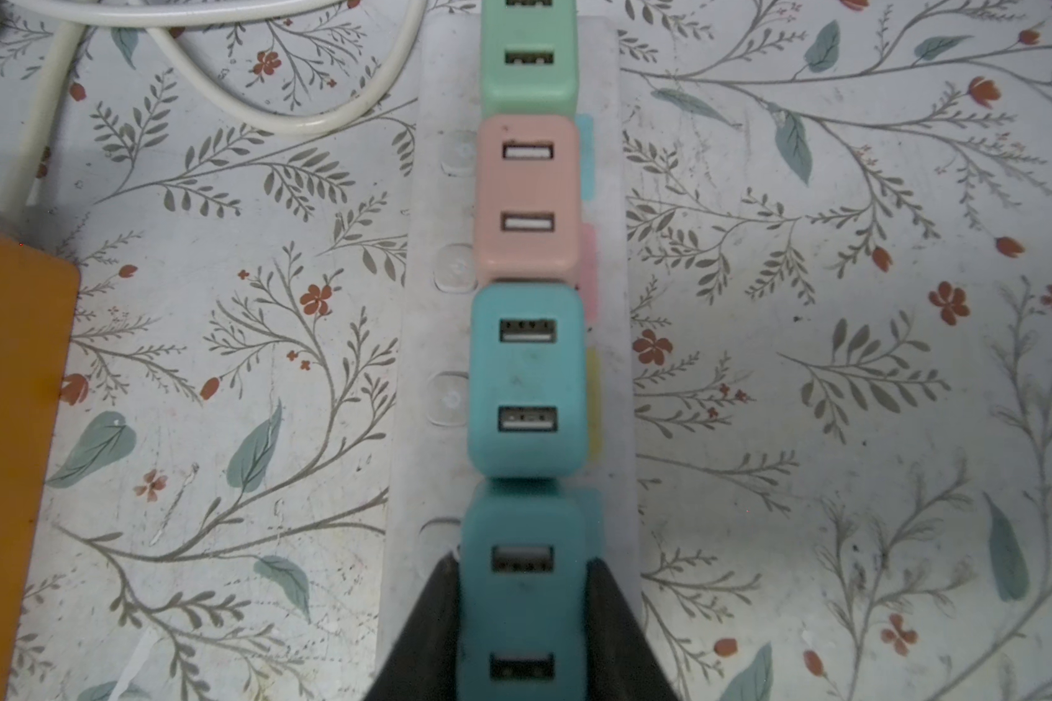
> In image coordinates, must the white power strip move up or down to reach the teal socket located at x=527, y=15?
up
> In the wrist camera image, which vertical direction is the teal socket located at x=527, y=15 from the free pink socket located at x=527, y=240? Reply with down or up.
up
> Is the free pink socket located at x=527, y=240 less wide than 51 millimeters?
yes
